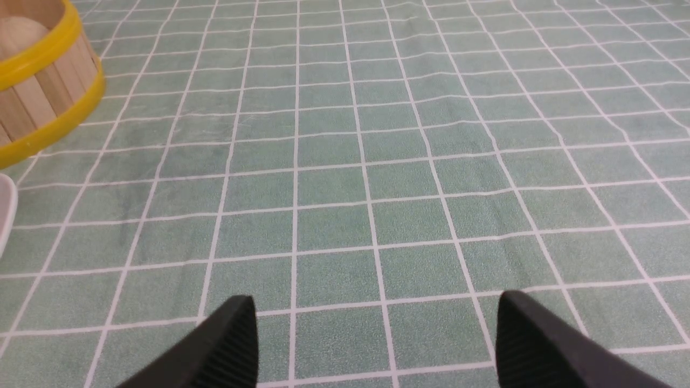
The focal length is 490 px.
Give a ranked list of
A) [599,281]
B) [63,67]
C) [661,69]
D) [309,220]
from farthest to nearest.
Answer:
[661,69]
[63,67]
[309,220]
[599,281]

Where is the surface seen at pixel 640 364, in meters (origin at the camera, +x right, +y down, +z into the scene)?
(0.134, 0.076, 0.231)

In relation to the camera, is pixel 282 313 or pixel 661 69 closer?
pixel 282 313

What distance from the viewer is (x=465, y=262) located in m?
0.279

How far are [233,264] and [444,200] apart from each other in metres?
0.138

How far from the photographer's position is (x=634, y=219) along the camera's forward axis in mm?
300

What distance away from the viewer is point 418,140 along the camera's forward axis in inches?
14.47

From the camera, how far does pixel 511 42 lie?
48.1cm

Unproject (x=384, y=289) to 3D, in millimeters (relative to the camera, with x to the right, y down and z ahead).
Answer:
(16, 47, 267)

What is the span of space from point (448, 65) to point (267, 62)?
0.559 ft

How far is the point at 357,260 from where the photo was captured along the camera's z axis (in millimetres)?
283

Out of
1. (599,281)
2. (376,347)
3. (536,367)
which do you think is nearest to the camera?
(536,367)

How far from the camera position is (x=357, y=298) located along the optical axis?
0.865 ft

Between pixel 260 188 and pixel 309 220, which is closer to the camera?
pixel 309 220

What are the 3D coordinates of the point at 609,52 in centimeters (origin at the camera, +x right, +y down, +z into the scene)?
(23.8, -14.2, 46.0)

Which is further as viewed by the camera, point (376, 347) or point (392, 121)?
point (392, 121)

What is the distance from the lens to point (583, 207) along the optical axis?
309 mm

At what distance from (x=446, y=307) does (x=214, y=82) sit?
0.994 feet

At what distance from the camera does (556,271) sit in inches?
10.71

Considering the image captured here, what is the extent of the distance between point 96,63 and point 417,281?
348 millimetres

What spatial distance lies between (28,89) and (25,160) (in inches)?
2.09

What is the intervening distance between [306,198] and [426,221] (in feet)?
0.264

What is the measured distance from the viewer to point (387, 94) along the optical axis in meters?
0.418
